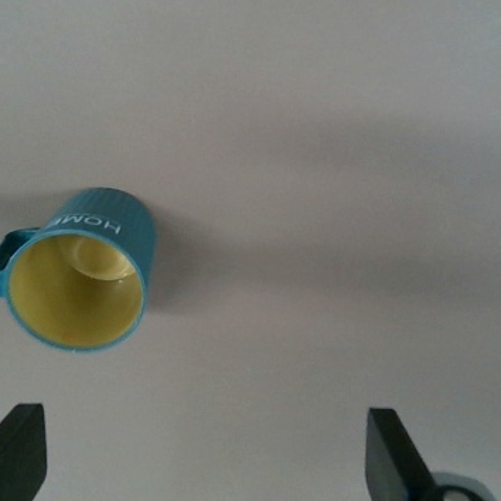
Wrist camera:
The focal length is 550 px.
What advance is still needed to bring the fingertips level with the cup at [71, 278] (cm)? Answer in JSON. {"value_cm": 24.4}
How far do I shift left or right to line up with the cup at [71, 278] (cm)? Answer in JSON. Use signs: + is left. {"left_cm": 11.7}
